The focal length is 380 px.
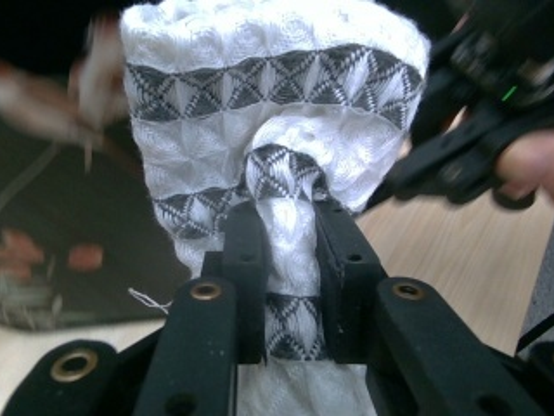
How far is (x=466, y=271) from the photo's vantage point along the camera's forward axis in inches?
12.24

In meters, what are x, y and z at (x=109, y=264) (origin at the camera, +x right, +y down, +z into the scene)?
(-0.083, 0.028, 0.180)

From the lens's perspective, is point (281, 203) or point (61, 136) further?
point (61, 136)

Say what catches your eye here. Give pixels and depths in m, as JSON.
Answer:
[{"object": "cloth", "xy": [270, 104], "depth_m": 0.085}]

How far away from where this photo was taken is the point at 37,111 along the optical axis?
0.109 metres

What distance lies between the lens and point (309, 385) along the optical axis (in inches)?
3.14

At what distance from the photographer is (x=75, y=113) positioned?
4.45 inches

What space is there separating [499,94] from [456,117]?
0.042m

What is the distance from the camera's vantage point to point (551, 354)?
61 mm

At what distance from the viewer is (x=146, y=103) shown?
0.260ft

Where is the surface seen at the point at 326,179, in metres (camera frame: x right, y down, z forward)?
(0.012, -0.007, 0.092)

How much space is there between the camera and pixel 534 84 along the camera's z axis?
0.491ft

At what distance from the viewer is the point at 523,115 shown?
0.490ft

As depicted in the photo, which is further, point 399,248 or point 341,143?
point 399,248

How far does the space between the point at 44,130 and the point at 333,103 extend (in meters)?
0.091

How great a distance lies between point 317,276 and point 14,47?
0.099 meters

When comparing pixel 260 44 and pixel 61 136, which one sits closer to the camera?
pixel 260 44

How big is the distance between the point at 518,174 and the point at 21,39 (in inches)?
6.56
